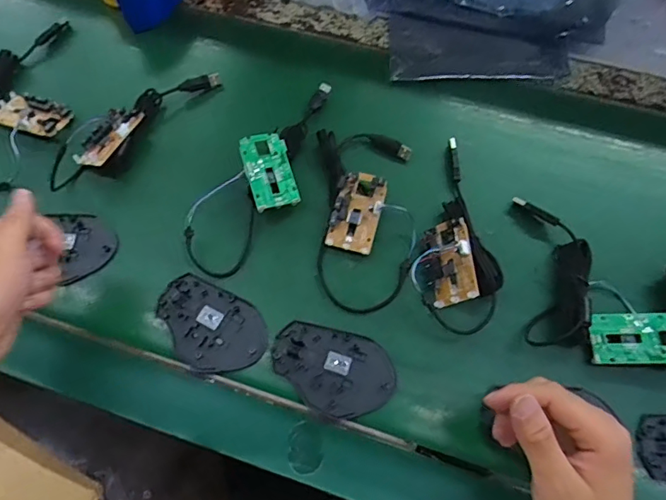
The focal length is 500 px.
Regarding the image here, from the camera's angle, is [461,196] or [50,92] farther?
[50,92]

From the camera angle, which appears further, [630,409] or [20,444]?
[20,444]

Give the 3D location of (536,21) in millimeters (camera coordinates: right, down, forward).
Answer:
(248, -278, 609)

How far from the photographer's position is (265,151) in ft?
1.679

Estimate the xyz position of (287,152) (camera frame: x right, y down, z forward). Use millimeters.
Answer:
(-47, -101, 518)

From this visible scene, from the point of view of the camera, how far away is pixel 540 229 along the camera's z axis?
1.616ft

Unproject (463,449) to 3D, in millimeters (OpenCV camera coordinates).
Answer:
(108, 165, 414)

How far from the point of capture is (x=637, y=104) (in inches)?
21.96

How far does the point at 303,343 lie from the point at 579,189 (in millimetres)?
328

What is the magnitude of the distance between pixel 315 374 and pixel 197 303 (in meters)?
0.131

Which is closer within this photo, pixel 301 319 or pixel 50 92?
pixel 301 319

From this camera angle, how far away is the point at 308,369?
0.442 meters

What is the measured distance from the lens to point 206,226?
0.490 meters

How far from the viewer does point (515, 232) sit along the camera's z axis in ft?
1.619

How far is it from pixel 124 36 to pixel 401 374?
0.539 metres

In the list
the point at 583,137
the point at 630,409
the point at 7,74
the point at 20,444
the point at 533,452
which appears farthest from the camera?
the point at 7,74

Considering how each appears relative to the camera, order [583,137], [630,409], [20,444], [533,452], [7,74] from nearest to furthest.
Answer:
[533,452] → [630,409] → [20,444] → [583,137] → [7,74]

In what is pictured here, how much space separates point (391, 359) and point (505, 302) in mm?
115

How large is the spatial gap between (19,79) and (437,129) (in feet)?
1.653

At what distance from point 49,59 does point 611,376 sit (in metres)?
0.716

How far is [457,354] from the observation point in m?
0.447

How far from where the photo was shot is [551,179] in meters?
0.527

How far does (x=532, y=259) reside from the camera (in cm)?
48.0
